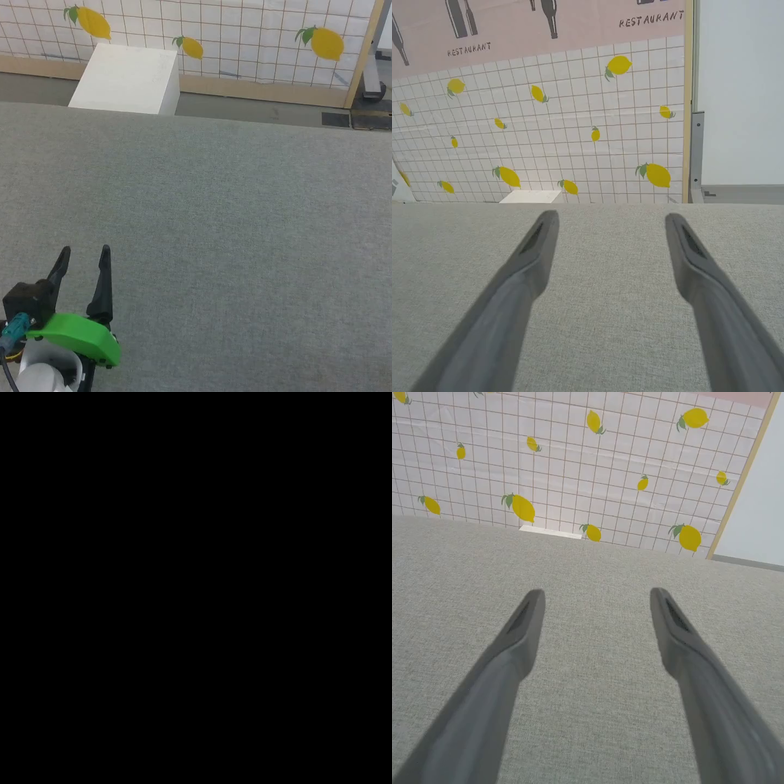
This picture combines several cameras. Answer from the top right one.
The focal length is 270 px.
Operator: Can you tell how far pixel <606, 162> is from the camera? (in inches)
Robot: 37.2
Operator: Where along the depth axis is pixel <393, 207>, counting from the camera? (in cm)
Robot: 59.5
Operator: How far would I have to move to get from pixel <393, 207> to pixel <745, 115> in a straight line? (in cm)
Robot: 103.8
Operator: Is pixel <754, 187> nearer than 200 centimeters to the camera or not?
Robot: Yes.
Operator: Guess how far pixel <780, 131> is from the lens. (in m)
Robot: 0.867
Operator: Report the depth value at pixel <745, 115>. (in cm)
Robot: 87.7
